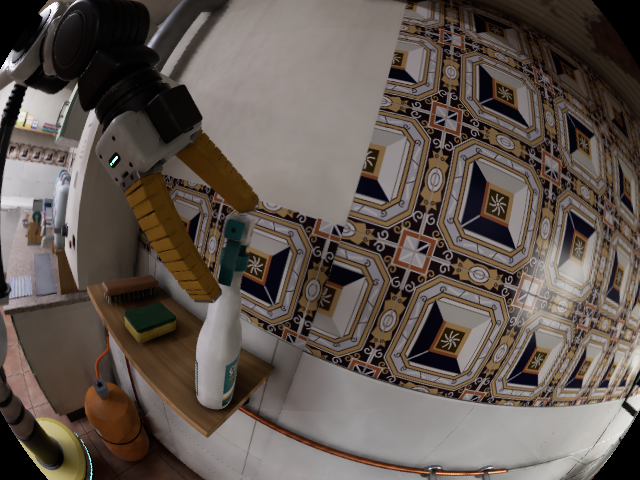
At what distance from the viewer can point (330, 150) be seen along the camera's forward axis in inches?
12.98

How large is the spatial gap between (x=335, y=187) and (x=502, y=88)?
0.381 metres

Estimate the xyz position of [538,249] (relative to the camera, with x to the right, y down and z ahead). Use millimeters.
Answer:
(356, 15, 228)

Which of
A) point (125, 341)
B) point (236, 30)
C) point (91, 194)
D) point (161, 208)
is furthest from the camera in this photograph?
point (236, 30)

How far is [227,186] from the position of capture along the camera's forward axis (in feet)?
0.714

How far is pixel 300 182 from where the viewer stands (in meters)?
0.345

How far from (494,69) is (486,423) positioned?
27.57 inches

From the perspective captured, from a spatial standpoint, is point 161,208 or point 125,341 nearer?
point 161,208

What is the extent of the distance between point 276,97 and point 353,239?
12.22 inches

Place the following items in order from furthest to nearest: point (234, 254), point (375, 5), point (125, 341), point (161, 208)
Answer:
point (375, 5) > point (125, 341) > point (234, 254) > point (161, 208)

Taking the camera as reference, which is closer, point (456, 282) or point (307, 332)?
point (456, 282)

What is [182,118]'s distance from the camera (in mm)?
114

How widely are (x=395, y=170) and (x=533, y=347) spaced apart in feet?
1.347

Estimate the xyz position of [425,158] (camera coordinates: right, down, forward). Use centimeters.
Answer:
(15.8, -12.2, 28.6)

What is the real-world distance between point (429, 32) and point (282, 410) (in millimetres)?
850

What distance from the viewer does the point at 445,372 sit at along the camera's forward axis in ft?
0.905

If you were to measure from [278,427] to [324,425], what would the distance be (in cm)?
11.2

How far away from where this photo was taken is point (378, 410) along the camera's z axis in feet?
0.999

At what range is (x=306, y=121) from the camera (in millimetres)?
341

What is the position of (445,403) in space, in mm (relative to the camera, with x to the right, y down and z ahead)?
(225, 293, 268)

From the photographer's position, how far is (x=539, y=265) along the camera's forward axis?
22.7cm

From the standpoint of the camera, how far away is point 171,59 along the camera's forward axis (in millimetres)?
500

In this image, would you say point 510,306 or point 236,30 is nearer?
point 510,306
